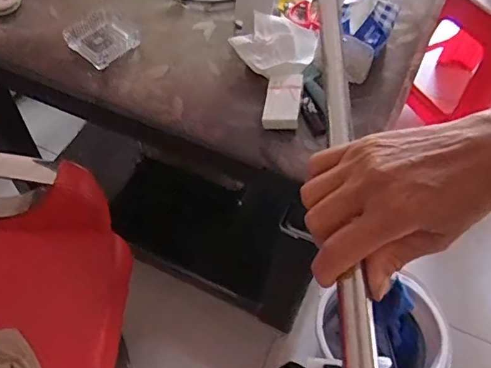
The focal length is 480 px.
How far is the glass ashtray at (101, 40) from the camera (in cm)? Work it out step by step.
Endpoints: (79, 55), (127, 22)
Actual size ≈ 10.7 cm
Size in pixels = √((127 - 79)² + (55 - 22)²) = 58 px
Depth = focal length · actual size / size in pixels = 480 · 10.7 / 58 = 88.6 cm
